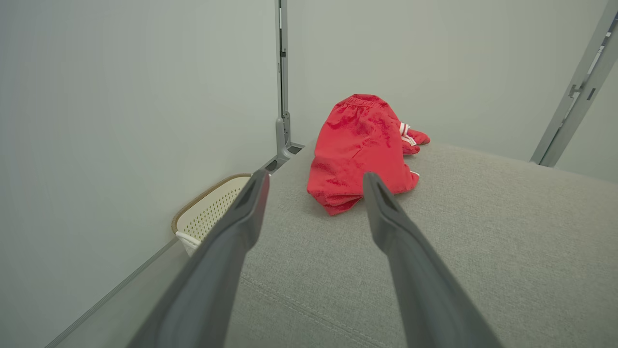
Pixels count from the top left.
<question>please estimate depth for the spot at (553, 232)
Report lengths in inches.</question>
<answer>Somewhere near 11.9 in.</answer>
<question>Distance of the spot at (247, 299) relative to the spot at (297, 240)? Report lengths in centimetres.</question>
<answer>Roughly 8.9 cm.</answer>
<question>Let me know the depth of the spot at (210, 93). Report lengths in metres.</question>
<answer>It's about 0.639 m away.</answer>
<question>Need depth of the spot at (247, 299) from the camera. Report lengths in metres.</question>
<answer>Looks like 0.270 m.</answer>
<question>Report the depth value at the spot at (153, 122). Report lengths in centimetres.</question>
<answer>The camera is 51.5 cm from the spot at (153, 122).</answer>
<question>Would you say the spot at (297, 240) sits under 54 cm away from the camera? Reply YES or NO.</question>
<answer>YES</answer>
